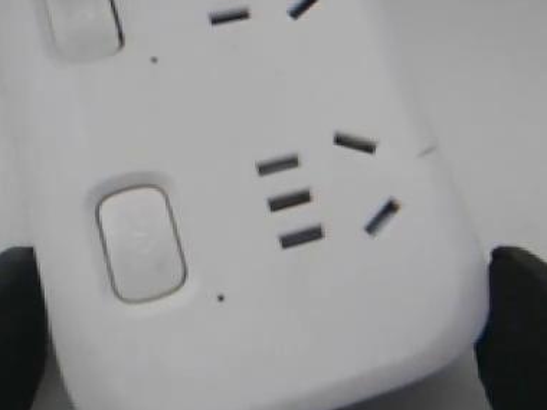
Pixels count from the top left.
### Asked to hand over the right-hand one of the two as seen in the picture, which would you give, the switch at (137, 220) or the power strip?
the power strip

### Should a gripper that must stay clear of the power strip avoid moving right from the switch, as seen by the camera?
yes

